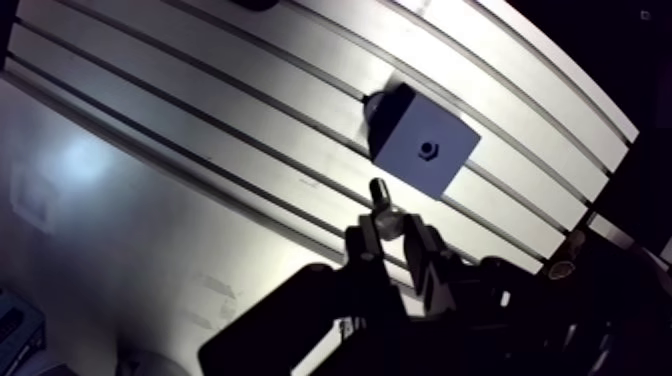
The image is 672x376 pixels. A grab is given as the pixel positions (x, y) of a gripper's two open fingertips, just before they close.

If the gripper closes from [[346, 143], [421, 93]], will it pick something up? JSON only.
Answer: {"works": false, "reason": "finger_hits_object"}

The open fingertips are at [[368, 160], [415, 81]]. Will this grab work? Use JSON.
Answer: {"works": true}

